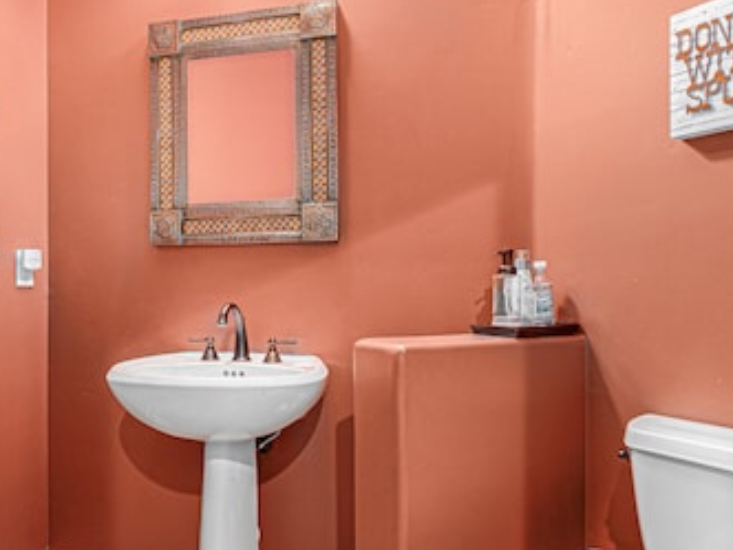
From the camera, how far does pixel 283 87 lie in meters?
1.91

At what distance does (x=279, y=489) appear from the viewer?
189cm

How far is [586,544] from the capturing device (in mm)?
1601

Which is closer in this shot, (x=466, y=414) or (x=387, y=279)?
(x=466, y=414)

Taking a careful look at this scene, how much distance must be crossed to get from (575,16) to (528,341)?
0.87 meters

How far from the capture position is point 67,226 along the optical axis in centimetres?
203

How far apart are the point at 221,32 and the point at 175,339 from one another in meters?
0.99

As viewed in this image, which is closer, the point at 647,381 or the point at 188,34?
the point at 647,381

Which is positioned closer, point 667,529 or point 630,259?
point 667,529

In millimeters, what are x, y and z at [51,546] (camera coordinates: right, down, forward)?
(-1101, 951, 2011)

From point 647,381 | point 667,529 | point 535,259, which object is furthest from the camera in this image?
point 535,259

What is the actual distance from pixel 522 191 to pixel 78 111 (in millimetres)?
1469

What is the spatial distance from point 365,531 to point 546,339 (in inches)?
24.7

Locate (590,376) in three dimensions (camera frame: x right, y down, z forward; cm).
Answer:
(56, 26, 163)

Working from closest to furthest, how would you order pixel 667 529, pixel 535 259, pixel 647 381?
pixel 667 529 < pixel 647 381 < pixel 535 259

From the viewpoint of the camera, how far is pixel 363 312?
187 centimetres

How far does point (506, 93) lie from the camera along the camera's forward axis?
6.08 feet

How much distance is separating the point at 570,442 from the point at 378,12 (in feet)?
4.37

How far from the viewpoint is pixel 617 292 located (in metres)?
1.58

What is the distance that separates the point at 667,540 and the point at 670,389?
340mm

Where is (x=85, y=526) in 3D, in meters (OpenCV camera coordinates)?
(-0.97, 0.87, 1.99)

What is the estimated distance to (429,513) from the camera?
1.30 m

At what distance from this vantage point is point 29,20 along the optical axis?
198 centimetres
